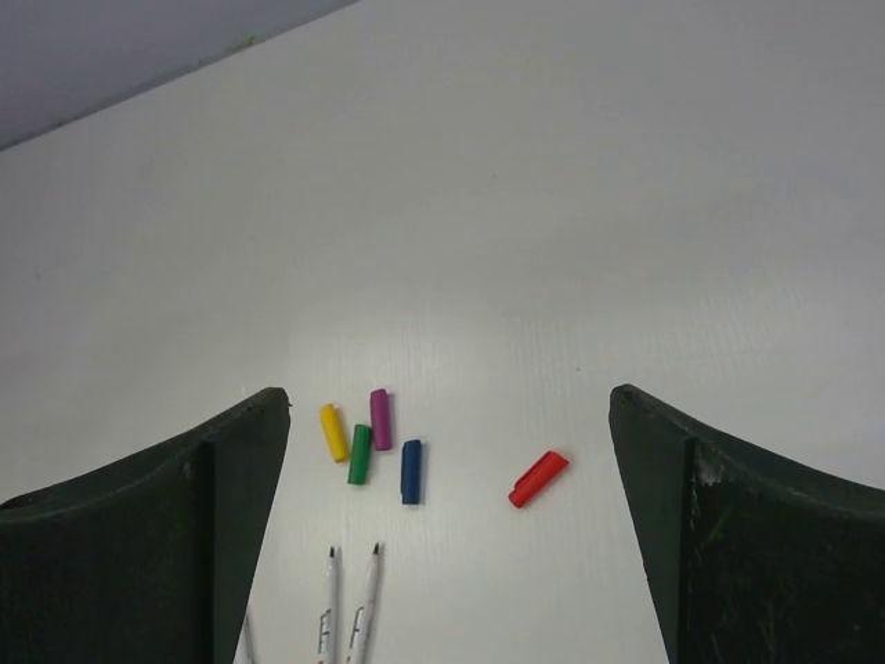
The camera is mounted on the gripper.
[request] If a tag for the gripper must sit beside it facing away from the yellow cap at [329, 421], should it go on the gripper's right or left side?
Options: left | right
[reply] right
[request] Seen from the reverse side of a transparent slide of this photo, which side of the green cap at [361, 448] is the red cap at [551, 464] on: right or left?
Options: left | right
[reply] left
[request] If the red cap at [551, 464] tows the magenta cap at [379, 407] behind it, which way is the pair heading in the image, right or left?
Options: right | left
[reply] right
